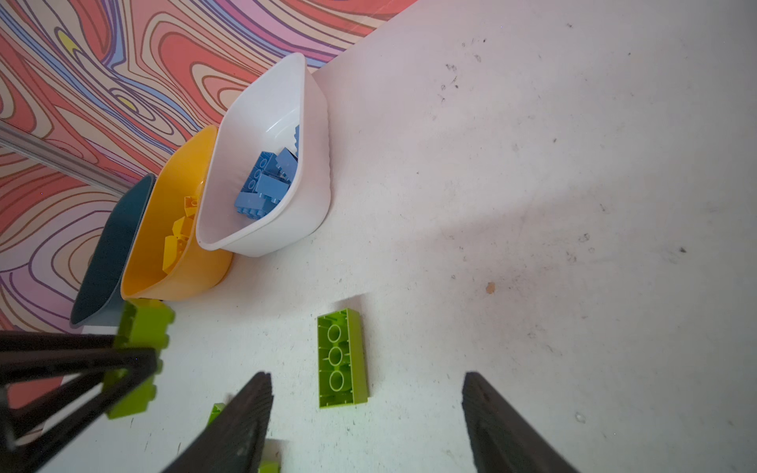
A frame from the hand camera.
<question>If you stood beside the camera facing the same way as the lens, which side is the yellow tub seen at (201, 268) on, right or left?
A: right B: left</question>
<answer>B</answer>
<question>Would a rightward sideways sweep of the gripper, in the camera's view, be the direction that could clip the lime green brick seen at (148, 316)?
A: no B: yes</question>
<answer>A</answer>
